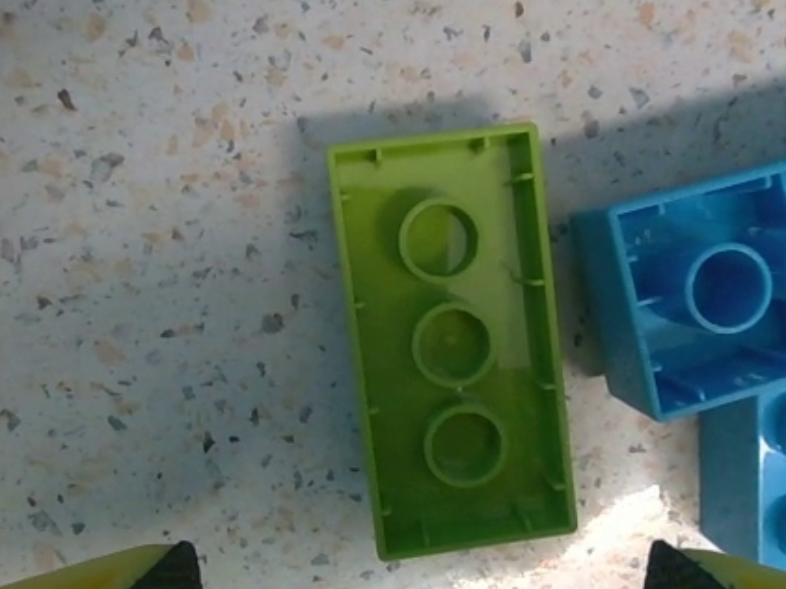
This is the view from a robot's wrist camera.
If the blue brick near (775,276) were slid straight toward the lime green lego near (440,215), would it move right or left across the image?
left
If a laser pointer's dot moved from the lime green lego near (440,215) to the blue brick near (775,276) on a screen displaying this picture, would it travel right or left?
right
